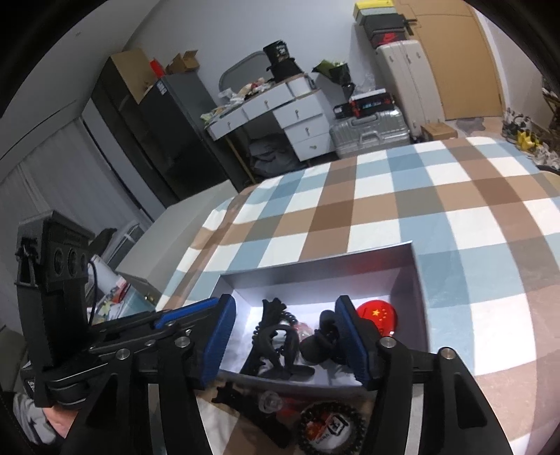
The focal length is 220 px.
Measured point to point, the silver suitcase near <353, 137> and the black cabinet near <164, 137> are 1759 millimeters apart.
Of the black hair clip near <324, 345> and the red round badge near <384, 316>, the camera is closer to the black hair clip.
